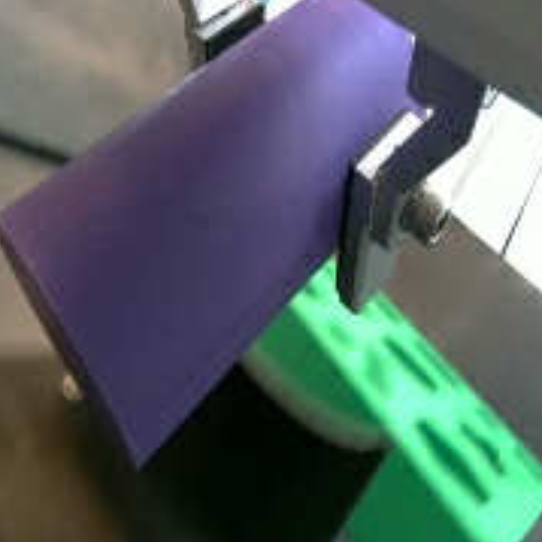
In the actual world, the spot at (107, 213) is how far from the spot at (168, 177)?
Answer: 1.4 centimetres
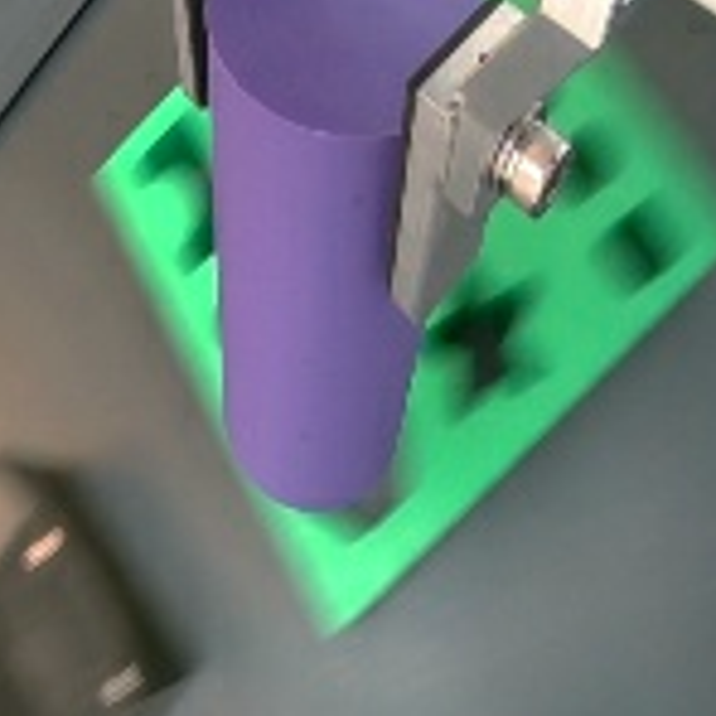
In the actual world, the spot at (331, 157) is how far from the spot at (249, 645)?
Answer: 33.6 centimetres
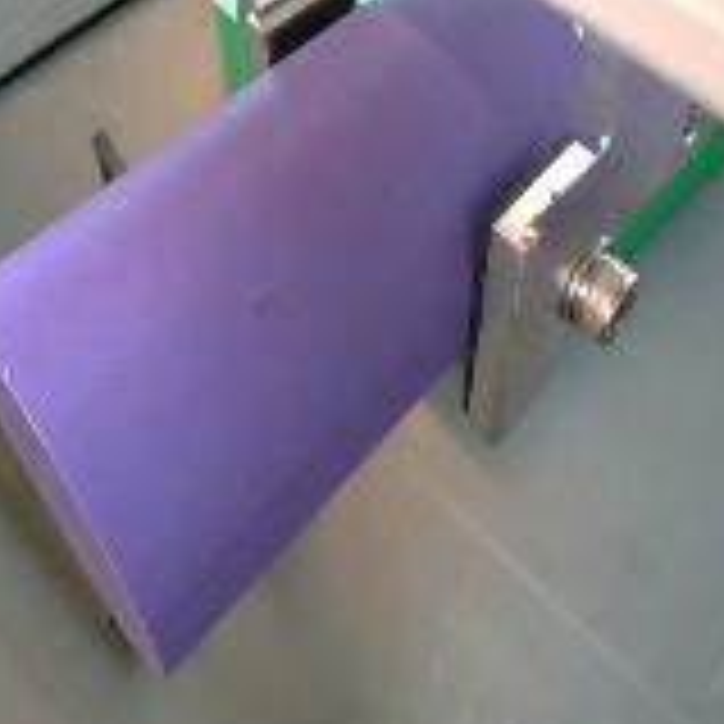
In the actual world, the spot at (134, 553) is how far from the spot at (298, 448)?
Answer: 2.5 centimetres
